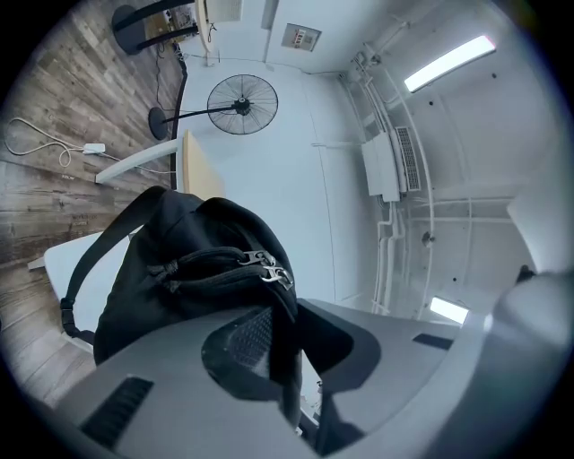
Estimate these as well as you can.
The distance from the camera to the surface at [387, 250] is 6ft.
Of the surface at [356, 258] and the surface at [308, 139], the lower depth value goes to the surface at [308, 139].
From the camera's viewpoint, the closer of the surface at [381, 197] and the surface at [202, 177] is the surface at [202, 177].
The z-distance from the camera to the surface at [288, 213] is 6ft.
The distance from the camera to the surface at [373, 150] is 6ft.
